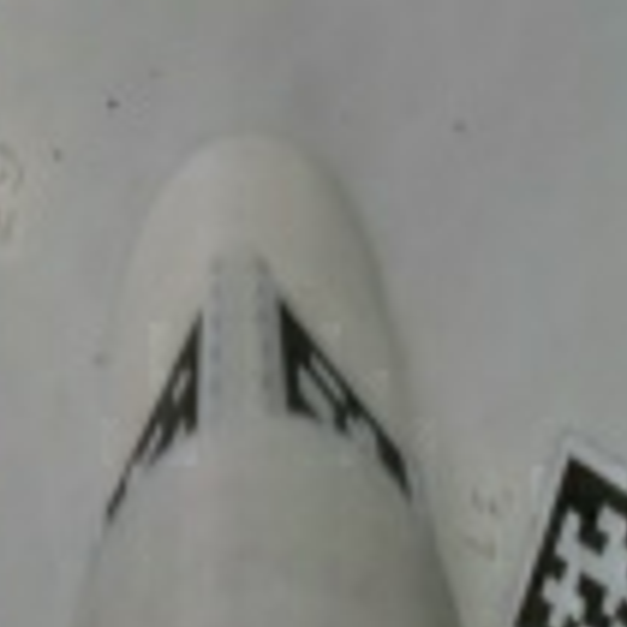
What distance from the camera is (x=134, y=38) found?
141 millimetres

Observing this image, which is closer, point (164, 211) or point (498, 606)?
point (164, 211)

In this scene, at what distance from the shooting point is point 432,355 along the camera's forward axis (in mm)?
156

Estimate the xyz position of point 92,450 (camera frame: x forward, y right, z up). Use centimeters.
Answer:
(15.4, -3.6, -1.3)

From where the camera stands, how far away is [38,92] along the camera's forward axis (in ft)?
0.46

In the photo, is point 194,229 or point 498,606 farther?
point 498,606

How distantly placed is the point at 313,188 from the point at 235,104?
14 millimetres

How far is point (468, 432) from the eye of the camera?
6.27 inches

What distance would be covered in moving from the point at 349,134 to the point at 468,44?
0.064ft

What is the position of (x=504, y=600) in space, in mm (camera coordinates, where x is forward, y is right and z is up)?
(166, 32, -27)

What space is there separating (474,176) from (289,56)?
3.1 centimetres

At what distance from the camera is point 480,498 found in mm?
162

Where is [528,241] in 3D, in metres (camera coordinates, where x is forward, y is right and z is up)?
(0.154, 0.034, 0.006)

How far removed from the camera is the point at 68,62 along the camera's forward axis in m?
0.14

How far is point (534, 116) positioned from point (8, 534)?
3.67 inches

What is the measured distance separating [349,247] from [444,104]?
0.065 ft

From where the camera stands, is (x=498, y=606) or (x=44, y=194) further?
(x=498, y=606)

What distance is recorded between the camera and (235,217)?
0.12 m

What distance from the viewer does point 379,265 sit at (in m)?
0.15

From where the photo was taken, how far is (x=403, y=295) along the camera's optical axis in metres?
0.15
